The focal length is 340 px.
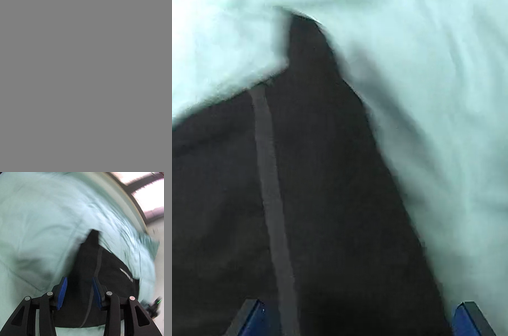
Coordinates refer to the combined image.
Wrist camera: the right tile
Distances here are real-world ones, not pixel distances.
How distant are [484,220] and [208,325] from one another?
212 mm

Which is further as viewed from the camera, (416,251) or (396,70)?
(396,70)

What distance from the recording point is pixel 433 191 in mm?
226

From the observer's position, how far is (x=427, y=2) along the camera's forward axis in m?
0.27

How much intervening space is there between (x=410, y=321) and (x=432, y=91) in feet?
0.54

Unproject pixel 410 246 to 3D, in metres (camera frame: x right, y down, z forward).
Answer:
(0.042, 0.047, 0.199)

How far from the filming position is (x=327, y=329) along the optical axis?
0.18m

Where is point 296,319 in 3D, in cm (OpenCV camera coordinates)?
(-2.7, 8.7, 18.4)

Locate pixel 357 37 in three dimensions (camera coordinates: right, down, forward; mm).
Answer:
(15, -124, 309)

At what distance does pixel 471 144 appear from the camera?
0.22 meters

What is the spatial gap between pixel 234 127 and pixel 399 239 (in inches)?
6.63

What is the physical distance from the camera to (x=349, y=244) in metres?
0.20

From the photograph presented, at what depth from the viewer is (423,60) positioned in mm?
258

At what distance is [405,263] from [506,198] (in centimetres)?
8.0

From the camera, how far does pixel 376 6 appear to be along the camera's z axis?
0.30m

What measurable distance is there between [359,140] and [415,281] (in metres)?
0.10

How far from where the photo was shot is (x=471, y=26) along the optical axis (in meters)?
0.23

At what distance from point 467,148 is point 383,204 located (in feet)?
0.24

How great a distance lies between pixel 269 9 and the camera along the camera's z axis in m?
0.39
